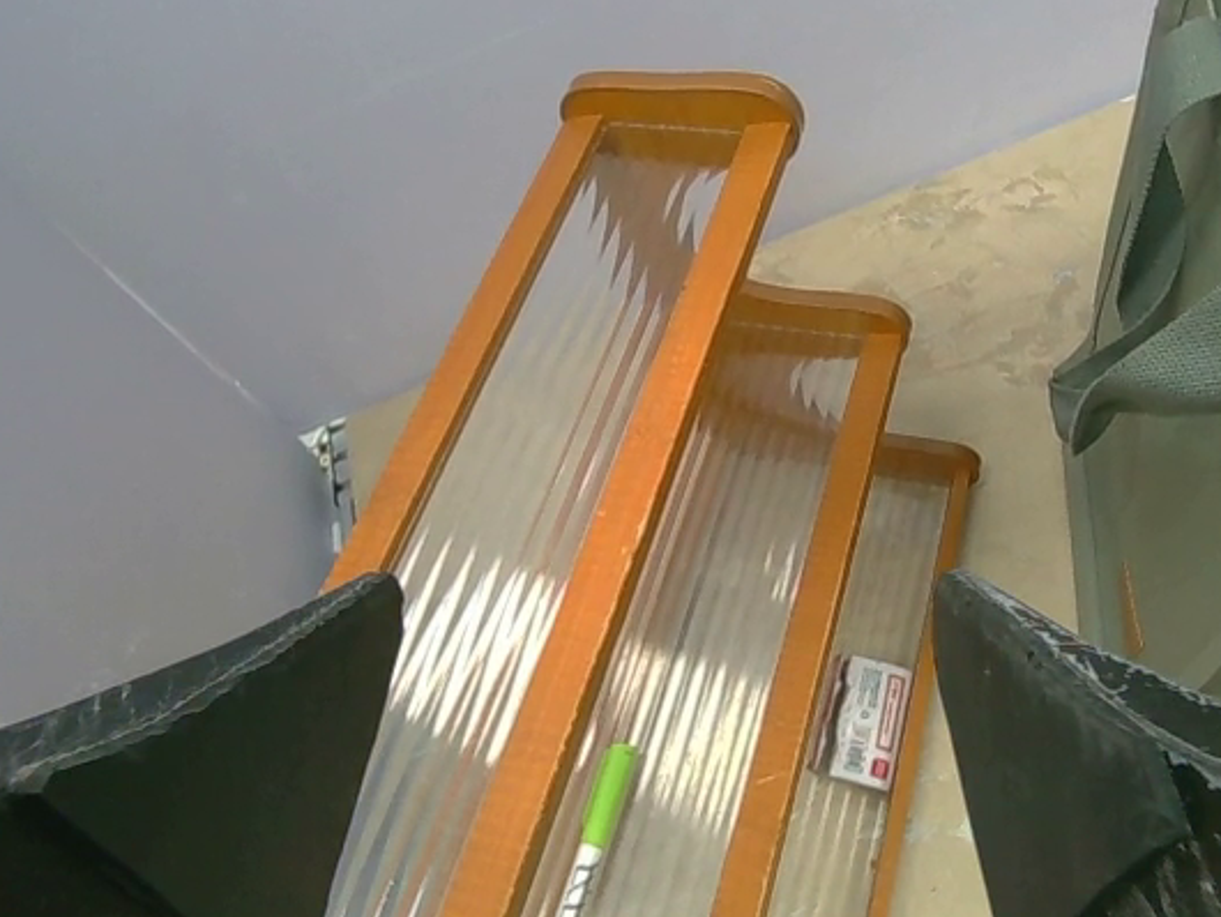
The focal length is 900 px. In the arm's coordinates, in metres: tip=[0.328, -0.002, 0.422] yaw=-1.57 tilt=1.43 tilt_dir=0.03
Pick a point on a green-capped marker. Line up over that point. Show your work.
Green-capped marker: at (584, 849)
Going straight down, the gripper lands at: (858, 902)
Gap right in the image ≈ -0.099 m
Gap up in the image ≈ 0.004 m
Image right, in the arm's axes = (cos(yaw), sin(yaw)) = (cos(-1.57), sin(-1.57)) = (0.001, -1.000)
Image up, in the arm's axes = (-sin(yaw), cos(yaw)) = (1.000, 0.001)
Move = gap right × image right + gap up × image up = -0.099 × (0.001, -1.000) + 0.004 × (1.000, 0.001) = (0.004, 0.099) m
New position = tip + move = (0.328, -0.002) + (0.004, 0.099) = (0.332, 0.097) m
Distance to move = √(0.004² + 0.099²) = 0.099 m
Lined up already (within 0.02 m)? 0.099 ≥ 0.02, so no
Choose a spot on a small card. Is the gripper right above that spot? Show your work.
Small card: at (865, 720)
Going straight down, the gripper lands at: (858, 902)
Gap right in the image ≈ 0.013 m
Gap up in the image ≈ 0.090 m
Image right, in the arm's axes = (cos(yaw), sin(yaw)) = (cos(-1.57), sin(-1.57)) = (0.001, -1.000)
Image up, in the arm's axes = (-sin(yaw), cos(yaw)) = (1.000, 0.001)
Move = gap right × image right + gap up × image up = 0.013 × (0.001, -1.000) + 0.090 × (1.000, 0.001) = (0.090, -0.013) m
New position = tip + move = (0.328, -0.002) + (0.090, -0.013) = (0.418, -0.015) m
Distance to move = √(0.090² + (-0.013)²) = 0.091 m
Lined up (within 0.02 m)? 0.091 ≥ 0.02, so no
